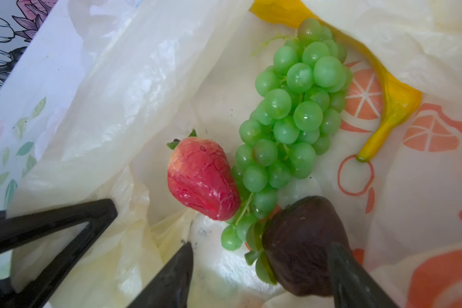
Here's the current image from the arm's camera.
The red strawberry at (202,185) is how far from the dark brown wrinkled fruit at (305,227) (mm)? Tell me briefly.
Around 75 mm, point to point.
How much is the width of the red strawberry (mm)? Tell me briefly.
Just about 47 mm.
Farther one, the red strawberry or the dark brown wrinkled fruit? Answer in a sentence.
The red strawberry is more distant.
